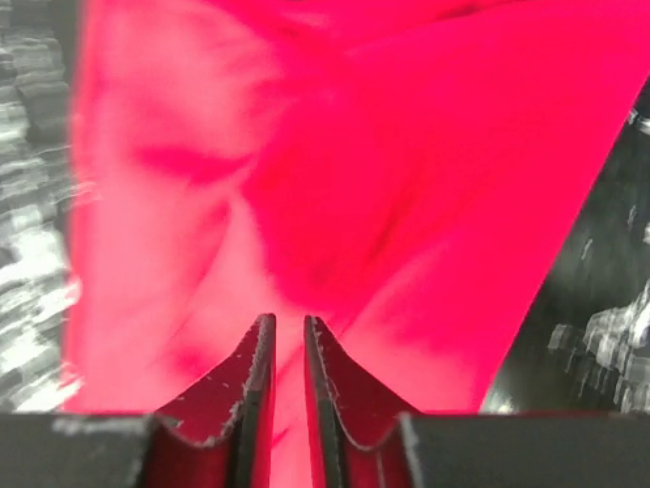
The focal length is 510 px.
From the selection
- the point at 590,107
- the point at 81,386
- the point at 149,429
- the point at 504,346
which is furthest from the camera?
the point at 81,386

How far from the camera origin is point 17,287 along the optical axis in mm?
311

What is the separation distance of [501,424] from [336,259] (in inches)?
7.80

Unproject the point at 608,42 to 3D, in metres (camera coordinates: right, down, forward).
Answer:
(0.102, -0.073, 0.192)

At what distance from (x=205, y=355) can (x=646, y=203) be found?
0.677 feet

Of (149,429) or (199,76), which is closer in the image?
(149,429)

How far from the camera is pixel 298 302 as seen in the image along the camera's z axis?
0.239 meters

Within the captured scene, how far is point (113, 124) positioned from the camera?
0.846 feet

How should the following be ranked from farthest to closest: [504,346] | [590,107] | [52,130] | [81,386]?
1. [81,386]
2. [52,130]
3. [504,346]
4. [590,107]

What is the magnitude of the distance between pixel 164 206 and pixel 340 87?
0.107 meters

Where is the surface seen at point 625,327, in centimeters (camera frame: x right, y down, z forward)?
(12.0, 3.3, 20.9)

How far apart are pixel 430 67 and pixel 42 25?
0.209 meters

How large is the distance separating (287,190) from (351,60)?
6.1 cm

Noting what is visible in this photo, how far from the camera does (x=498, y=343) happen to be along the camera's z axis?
224mm

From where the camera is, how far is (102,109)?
25.9 centimetres

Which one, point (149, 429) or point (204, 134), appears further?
point (204, 134)

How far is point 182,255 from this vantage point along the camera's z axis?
259 millimetres

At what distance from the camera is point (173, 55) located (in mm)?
239

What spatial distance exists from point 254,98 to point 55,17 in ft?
0.423

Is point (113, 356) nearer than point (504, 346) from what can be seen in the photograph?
No

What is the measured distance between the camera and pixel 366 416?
7.7cm

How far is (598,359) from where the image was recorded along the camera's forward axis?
214 millimetres

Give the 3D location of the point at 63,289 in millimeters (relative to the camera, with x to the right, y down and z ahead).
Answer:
(-158, 28, 298)
